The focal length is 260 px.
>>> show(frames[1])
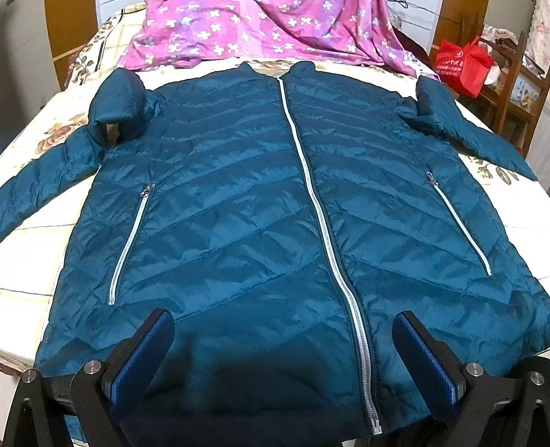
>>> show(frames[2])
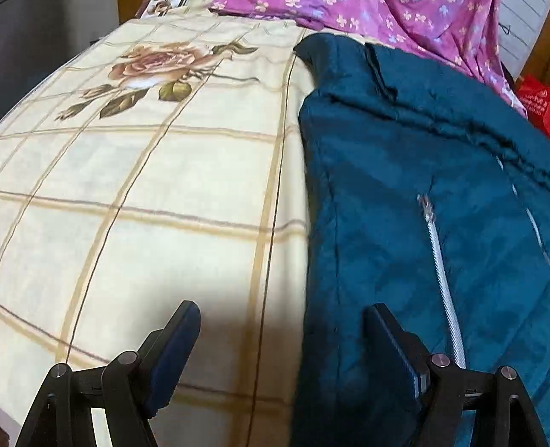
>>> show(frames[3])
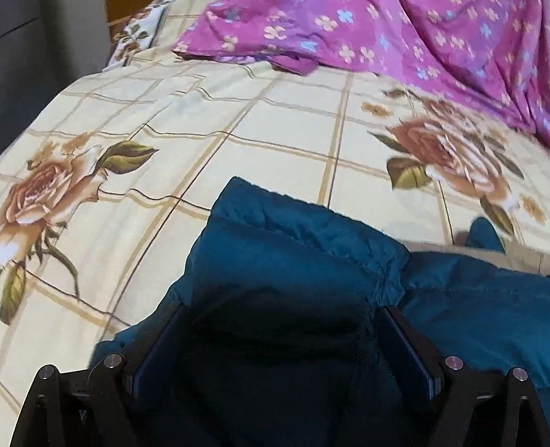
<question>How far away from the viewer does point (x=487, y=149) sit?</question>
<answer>0.292 metres</answer>
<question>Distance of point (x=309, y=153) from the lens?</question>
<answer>0.237 metres</answer>
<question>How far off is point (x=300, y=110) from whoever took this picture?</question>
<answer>0.295 metres</answer>
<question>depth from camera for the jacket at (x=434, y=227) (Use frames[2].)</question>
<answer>0.158 metres</answer>
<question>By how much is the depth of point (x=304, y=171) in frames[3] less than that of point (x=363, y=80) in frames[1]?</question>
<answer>0.435 metres</answer>
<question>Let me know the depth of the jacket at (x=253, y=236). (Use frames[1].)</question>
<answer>0.221 metres</answer>
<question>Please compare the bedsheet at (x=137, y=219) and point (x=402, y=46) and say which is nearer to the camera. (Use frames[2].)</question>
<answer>the bedsheet at (x=137, y=219)</answer>
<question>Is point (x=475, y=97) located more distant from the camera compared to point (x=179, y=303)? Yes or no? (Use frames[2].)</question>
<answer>yes</answer>
